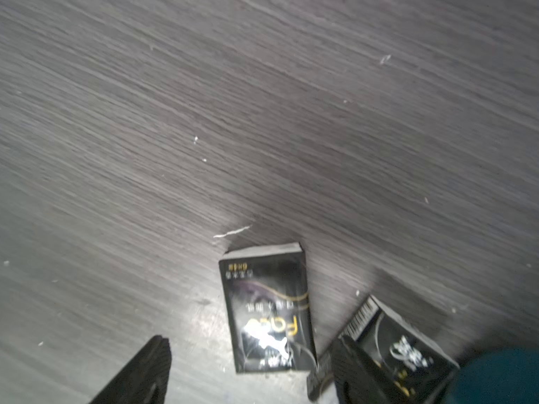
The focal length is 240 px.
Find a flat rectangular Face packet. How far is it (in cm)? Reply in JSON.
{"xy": [268, 309], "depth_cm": 12.6}
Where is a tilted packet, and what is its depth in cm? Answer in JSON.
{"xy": [394, 349], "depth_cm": 12.3}
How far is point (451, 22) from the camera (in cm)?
12.3
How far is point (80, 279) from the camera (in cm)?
16.1
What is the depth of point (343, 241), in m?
0.14
